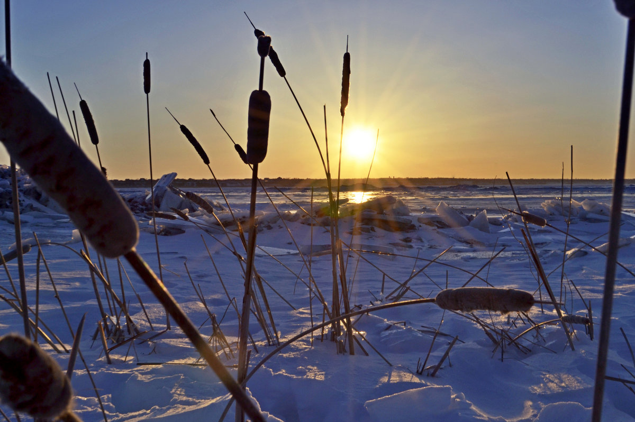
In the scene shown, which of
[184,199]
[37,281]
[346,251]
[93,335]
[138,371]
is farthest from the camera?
[184,199]

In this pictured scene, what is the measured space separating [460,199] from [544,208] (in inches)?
330

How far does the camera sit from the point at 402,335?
6.16 feet

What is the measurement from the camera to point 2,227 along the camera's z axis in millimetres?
4980

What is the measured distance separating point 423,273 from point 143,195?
7.52 metres

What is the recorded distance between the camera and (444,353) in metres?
1.63

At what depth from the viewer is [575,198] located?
17688 millimetres

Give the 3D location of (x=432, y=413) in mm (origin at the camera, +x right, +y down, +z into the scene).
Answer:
(303, 537, 1166)

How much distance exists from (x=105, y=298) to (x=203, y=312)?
2.20 ft

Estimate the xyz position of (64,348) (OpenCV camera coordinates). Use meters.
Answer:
(-0.86, 0.46, 1.49)

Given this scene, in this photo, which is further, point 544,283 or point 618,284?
point 618,284

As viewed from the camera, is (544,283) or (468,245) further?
(468,245)

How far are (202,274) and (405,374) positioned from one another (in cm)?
244

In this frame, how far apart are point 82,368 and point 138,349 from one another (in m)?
0.31

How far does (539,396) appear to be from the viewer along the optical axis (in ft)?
4.35

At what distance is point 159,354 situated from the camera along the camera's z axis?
1.73 m

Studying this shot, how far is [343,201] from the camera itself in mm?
6445

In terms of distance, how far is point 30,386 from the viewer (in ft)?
0.81

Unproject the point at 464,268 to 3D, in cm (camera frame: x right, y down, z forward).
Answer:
(140, 55, 422)

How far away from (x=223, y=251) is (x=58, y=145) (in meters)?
4.67

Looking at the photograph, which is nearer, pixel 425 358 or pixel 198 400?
pixel 198 400

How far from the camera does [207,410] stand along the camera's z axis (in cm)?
114

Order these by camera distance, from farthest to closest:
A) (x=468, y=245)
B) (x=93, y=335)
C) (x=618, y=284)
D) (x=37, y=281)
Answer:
1. (x=468, y=245)
2. (x=618, y=284)
3. (x=93, y=335)
4. (x=37, y=281)
